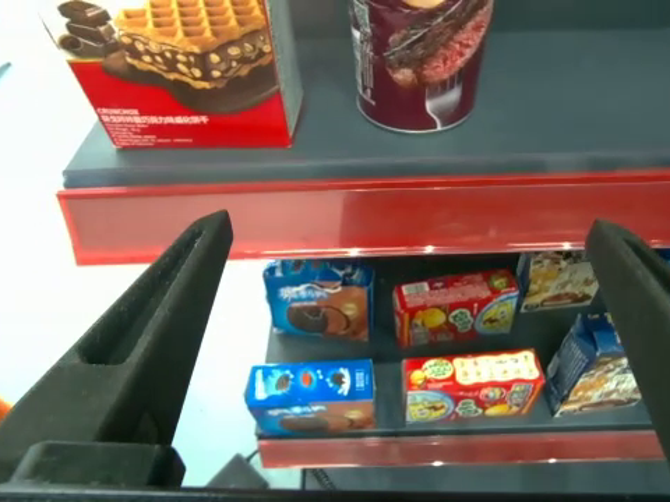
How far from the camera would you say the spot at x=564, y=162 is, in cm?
21.9

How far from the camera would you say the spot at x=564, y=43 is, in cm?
29.1

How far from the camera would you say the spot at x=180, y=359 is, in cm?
9.9

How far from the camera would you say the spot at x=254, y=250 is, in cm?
24.8

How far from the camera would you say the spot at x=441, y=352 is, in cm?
60.5

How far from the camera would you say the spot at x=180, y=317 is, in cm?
9.8

